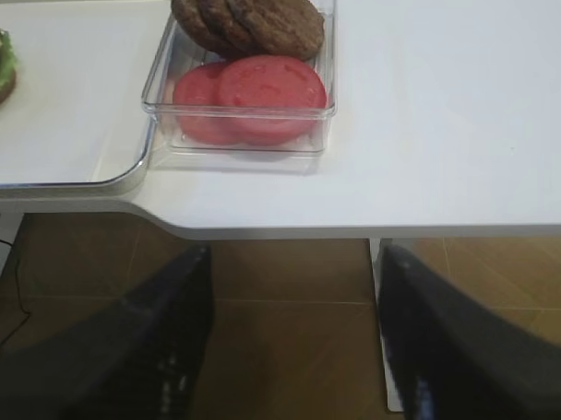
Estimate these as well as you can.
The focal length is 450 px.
> Would the patty at pixel (x=280, y=17) remain out ahead of the end effector after it moves 600 millimetres forward? (yes/no)
No.
> Which way should you move, and how far in each direction, so you point directly at the patty at pixel (x=280, y=17) in millimetres?
13 millimetres to the left, 60 millimetres up.
